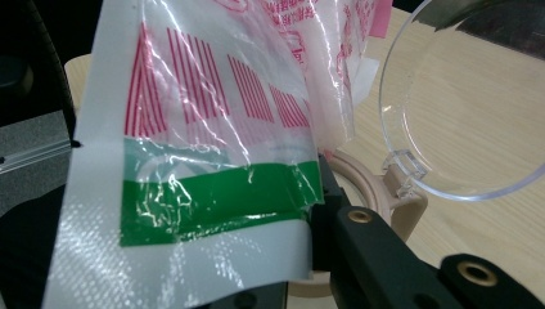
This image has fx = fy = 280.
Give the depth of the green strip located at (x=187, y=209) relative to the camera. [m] 0.066
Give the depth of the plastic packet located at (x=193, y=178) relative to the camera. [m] 0.069
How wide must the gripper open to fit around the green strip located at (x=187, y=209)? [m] 0.014
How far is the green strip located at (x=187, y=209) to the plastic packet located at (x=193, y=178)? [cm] 0.8
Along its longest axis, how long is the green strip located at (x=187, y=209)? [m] 0.052
